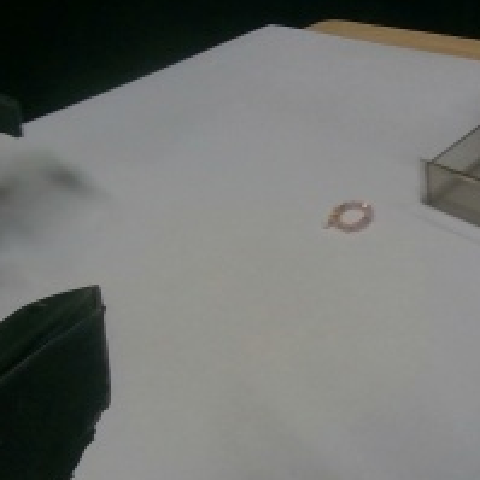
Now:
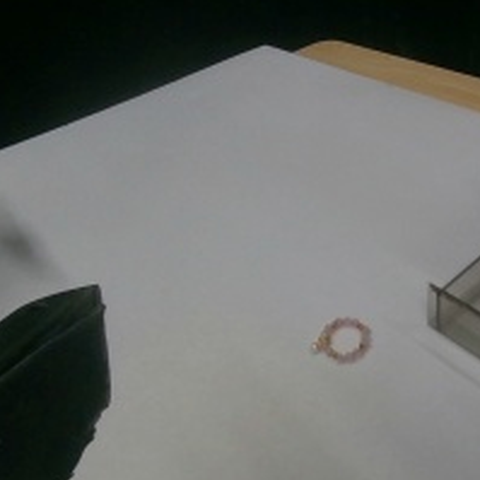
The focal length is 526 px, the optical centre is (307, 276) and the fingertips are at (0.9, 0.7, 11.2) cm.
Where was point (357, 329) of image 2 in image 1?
[360, 208]
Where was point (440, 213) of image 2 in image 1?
[430, 128]
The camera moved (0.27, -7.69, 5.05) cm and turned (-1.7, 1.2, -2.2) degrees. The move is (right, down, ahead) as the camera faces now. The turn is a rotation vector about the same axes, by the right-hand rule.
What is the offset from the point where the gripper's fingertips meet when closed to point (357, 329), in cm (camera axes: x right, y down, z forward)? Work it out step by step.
Match in image 1: (360, 208)
Lens distortion: small
Without the rotation = (360, 208) rotated by (1.7, -1.2, 2.2) degrees = (352, 194)
Parallax in y = 194 - 329 = -135 px
Pixels from centre = 194 - 276 = -82 px
Depth = (focal length · move down - pixels from centre · move ahead) / parallax = (526 · (-7.69) - (-82) · 5.05) / (-135) = (-4044.94 - (-414.1)) / (-135) = -3630.84 / (-135) = 26.9 cm
Right of the camera = (x - centre x) · depth / focal length = (357 - 307) · 26.9 / 526 = 2.6 cm
Down from the camera = (y - centre y) · depth / focal length = (329 - 276) · 26.9 / 526 = 2.7 cm
Offset = (right, down, depth) - fingertips = (2.6, 2.7, 26.9) - (0.9, 0.7, 11.2) = (1.7, 2.0, 15.7) cm
Between the fingers? no
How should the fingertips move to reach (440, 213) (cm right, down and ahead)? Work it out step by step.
Match in image 1: (430, 128)
Lens distortion: small
Without the rotation = (430, 128) rotated by (1.7, -1.2, 2.2) degrees = (425, 116)
Parallax in y = 116 - 213 = -97 px
Pixels from centre = 116 - 276 = -160 px
Depth = (focal length · move down - pixels from centre · move ahead) / parallax = (526 · (-7.69) - (-160) · 5.05) / (-97) = (-4044.94 - (-808)) / (-97) = -3236.94 / (-97) = 33.4 cm
Right of the camera = (x - centre x) · depth / focal length = (440 - 307) · 33.4 / 526 = 8.4 cm
Down from the camera = (y - centre y) · depth / focal length = (213 - 276) · 33.4 / 526 = -4.0 cm
Offset = (right, down, depth) - fingertips = (8.4, -4.0, 33.4) - (0.9, 0.7, 11.2) = (7.5, -4.7, 22.2) cm
Between the fingers? no
